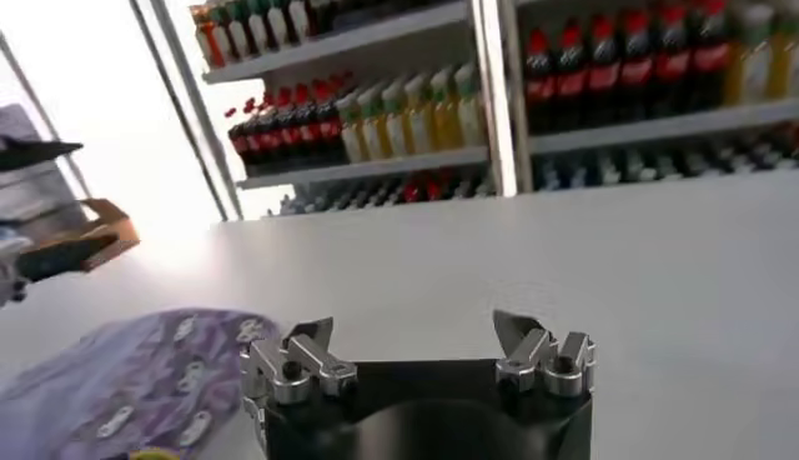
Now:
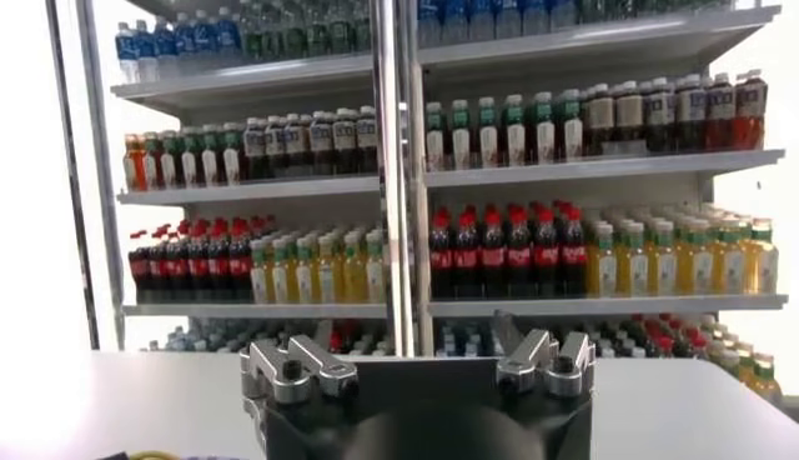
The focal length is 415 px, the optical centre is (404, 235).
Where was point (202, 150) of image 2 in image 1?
[267, 9]
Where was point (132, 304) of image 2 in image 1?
[243, 179]
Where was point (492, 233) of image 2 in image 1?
[602, 47]
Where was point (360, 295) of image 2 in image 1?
[454, 141]
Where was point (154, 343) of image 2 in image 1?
[269, 211]
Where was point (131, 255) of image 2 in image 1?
[230, 134]
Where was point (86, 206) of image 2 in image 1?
[179, 92]
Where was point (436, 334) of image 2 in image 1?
[535, 174]
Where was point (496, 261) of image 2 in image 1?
[607, 82]
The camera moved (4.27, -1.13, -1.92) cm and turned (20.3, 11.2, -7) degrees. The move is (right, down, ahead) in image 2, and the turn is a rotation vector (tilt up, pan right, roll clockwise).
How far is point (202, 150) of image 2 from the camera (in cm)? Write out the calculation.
Match in image 1: (267, 9)
Lens distortion: small
Corrected for the turn = (267, 9) rotated by (-20.3, -11.2, 7) degrees = (213, 147)
Parallax in x = 213 - 202 = 11 px
Pixels from centre = 213 - 404 = -191 px
Depth = (focal length * move right - pixels from centre * move ahead) / parallax = (415 * 4.27 - (-191) * (-1.92)) / 11 = (1772.05 - 366.72) / 11 = 1405.33 / 11 = 127.8 cm
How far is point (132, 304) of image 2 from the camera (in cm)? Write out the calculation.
Match in image 1: (243, 179)
Lens distortion: small
Corrected for the turn = (243, 179) rotated by (-20.3, -11.2, 7) degrees = (138, 303)
Parallax in x = 138 - 132 = 6 px, too small to triangulate
Depth by eye: about 133.7 cm
